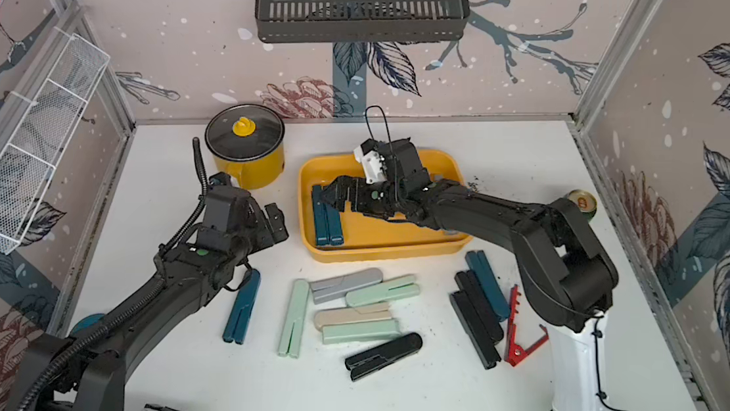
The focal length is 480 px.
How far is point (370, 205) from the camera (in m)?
0.870
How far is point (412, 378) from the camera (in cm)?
83.4
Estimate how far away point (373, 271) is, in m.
0.957
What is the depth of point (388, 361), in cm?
83.0
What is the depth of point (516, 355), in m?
0.833
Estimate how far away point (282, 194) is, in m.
1.093
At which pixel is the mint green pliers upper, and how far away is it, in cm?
(408, 285), 92.3 cm
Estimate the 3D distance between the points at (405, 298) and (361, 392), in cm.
19.0
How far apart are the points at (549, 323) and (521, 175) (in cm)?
61.2
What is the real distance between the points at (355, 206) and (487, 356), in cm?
34.2
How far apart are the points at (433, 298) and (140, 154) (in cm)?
77.3
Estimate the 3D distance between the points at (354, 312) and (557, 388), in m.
0.357
